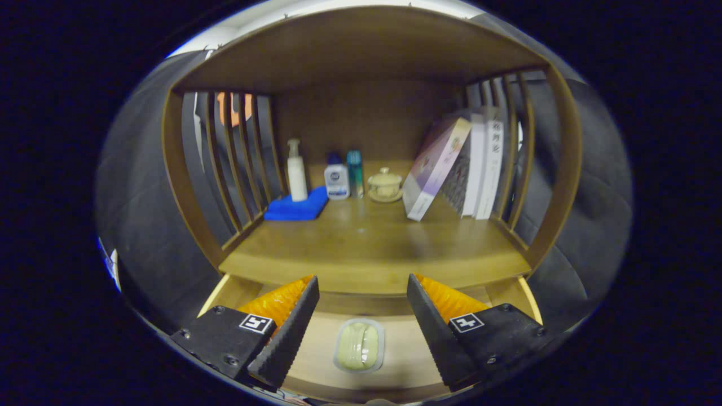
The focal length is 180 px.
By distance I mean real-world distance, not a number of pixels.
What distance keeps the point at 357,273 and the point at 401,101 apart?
44.3 centimetres

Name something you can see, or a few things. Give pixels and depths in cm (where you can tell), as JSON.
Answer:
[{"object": "slim teal bottle", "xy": [355, 172], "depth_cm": 45.4}, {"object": "clear oval wrapper", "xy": [359, 345]}, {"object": "saucer", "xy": [385, 199], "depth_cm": 43.1}, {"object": "desk", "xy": [372, 248], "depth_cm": 28.7}, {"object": "white pump bottle", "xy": [296, 172], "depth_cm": 43.9}, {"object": "folded blue cloth", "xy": [298, 207], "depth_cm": 39.4}]

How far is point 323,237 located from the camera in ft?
1.06

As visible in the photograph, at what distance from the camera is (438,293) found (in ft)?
0.35

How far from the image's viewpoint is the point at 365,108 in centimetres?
39.2

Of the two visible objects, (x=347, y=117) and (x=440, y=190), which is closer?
(x=347, y=117)

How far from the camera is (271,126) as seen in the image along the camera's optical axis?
396mm

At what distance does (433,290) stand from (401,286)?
0.11 metres

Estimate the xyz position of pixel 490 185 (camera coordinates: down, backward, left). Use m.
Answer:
(-0.046, -0.292, -0.243)

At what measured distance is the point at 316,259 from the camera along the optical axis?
26.6 centimetres

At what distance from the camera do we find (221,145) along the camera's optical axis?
27.44 inches

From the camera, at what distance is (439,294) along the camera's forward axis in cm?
10.4

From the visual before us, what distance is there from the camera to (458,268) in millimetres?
221

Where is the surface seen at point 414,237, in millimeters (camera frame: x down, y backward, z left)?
(64, -305, -84)

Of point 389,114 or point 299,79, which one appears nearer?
point 299,79

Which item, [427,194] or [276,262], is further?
[427,194]

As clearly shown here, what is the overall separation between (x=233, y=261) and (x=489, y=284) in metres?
0.42

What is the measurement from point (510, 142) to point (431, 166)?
6.76 inches
